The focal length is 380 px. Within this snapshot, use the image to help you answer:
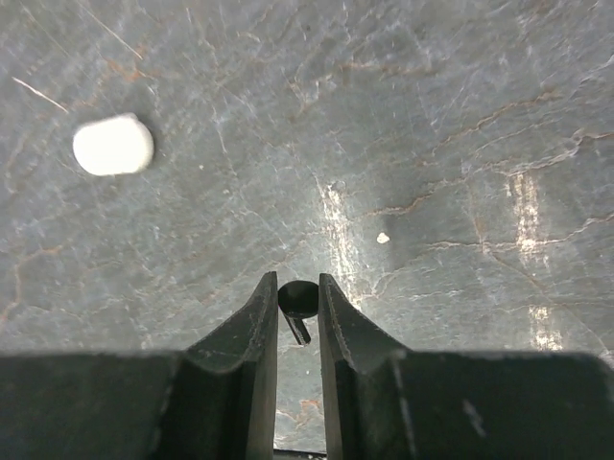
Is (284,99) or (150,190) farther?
(150,190)

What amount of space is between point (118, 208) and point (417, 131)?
23.6cm

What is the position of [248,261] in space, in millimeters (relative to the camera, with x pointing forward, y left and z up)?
(264, 40, -21)

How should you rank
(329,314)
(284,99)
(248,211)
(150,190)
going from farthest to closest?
(150,190)
(248,211)
(284,99)
(329,314)

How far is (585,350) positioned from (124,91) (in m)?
0.341

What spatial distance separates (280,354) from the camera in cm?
26.7

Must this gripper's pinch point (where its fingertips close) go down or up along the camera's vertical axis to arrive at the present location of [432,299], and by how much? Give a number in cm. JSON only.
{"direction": "down", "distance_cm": 2.0}

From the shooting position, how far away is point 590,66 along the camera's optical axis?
176 millimetres

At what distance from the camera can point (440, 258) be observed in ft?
0.709

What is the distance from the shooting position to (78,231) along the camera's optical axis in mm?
324

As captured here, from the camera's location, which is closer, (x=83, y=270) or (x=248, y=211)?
(x=248, y=211)

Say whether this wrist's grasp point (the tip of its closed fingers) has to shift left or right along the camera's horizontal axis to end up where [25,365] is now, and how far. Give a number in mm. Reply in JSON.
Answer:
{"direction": "left", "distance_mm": 23}

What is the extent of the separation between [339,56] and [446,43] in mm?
59

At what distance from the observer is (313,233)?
9.55 inches

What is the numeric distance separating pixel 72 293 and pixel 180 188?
0.164 metres

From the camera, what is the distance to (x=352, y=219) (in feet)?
0.760

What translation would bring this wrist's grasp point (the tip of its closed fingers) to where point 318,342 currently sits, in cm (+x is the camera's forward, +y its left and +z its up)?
(10.5, -1.1, -5.5)

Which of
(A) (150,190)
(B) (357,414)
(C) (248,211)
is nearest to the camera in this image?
(B) (357,414)

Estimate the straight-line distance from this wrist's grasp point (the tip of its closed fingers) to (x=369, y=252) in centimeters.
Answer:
9.2

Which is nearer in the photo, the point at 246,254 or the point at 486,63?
the point at 486,63

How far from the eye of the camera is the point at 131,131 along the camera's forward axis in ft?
0.853

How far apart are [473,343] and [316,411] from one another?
11.9 cm

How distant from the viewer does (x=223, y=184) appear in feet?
0.858

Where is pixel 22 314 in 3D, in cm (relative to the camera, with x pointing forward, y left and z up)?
(37.3, 28.5, -8.5)

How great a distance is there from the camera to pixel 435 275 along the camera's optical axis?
0.718 ft

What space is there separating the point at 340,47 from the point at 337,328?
18.2 centimetres

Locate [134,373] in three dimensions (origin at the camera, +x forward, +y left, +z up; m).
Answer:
(0.033, 0.015, -0.013)
